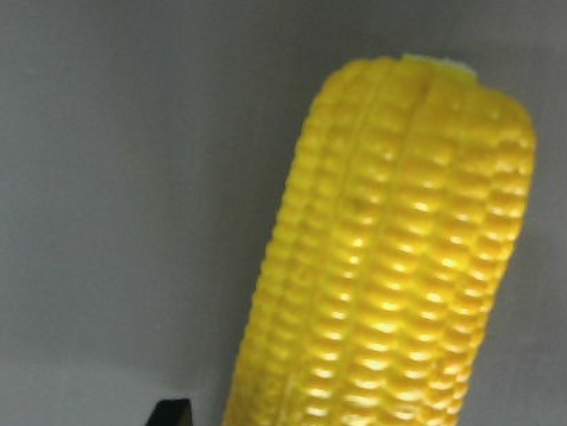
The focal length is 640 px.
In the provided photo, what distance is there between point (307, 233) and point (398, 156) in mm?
24

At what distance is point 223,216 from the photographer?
167 millimetres

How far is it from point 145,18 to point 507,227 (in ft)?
0.329

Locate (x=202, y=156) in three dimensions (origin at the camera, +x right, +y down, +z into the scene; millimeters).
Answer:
(-20, -14, 164)

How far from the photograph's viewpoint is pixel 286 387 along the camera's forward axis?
0.128m

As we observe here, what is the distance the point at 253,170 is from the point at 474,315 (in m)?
0.067

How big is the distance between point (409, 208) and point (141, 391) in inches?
3.86

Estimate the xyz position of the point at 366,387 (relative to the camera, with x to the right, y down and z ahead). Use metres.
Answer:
(0.016, 0.033, 0.122)

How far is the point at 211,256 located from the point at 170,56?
5.2 cm

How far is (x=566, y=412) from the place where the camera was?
16.9 centimetres

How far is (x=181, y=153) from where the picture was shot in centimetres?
16.5

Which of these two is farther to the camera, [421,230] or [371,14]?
[371,14]

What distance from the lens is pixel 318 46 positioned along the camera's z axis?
158mm

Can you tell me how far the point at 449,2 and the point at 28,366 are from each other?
0.144 metres

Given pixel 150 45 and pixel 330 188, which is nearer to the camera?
pixel 330 188

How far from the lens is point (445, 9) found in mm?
154

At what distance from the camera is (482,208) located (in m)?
0.116

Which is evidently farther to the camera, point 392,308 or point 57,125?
point 57,125

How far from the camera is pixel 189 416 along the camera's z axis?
0.147m

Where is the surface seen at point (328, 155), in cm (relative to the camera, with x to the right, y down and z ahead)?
(0.9, -1.1, 12.2)

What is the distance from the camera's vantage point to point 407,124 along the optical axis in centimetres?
11.5
